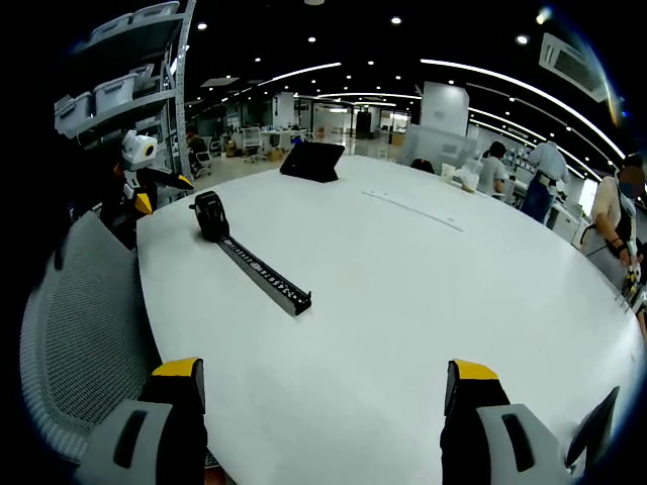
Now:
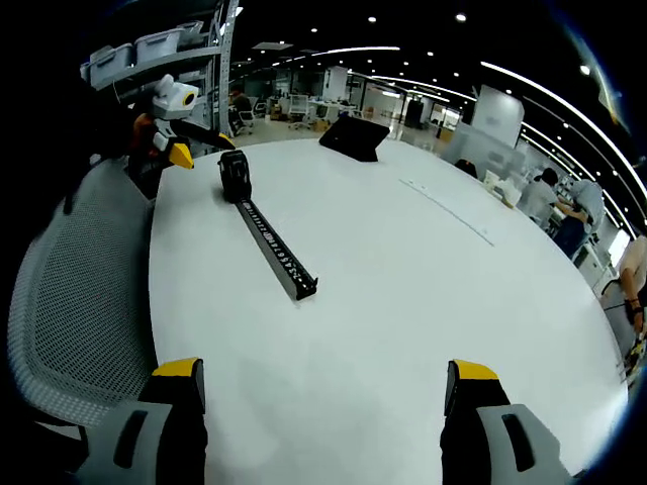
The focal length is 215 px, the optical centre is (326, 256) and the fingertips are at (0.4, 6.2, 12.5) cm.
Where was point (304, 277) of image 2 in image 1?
[298, 293]
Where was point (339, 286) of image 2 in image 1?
[330, 298]
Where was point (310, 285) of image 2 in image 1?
[305, 299]
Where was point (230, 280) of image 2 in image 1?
[229, 310]
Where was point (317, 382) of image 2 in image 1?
[321, 391]
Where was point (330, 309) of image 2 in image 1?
[326, 320]
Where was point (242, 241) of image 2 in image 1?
[230, 274]
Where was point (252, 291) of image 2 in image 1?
[248, 316]
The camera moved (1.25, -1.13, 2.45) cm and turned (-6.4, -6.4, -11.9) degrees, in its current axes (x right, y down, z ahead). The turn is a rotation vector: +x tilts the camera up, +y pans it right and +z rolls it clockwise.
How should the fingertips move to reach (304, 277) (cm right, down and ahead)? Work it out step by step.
In image 1: (298, 293)
Lens distortion: too large to triangulate
Depth by eye ≈ 22.9 cm
Right of the camera = (x - centre x) * depth / focal length = (304 - 326) * 22.9 / 215 = -2.3 cm
Down from the camera = (y - centre y) * depth / focal length = (277 - 256) * 22.9 / 215 = 2.2 cm
Offset = (right, down, depth) - fingertips = (-2.3, 2.2, 22.9) - (0.4, 6.2, 12.5) = (-2.7, -4.0, 10.4) cm
Between the fingers? no
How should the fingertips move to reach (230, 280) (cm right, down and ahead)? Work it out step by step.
In image 1: (229, 310)
Lens distortion: too large to triangulate
Depth by eye ≈ 22.8 cm
Right of the camera ≈ -10.9 cm
Down from the camera ≈ 2.7 cm
Offset = (right, down, depth) - fingertips = (-10.9, 2.7, 22.8) - (0.4, 6.2, 12.5) = (-11.3, -3.5, 10.3) cm
Between the fingers? no
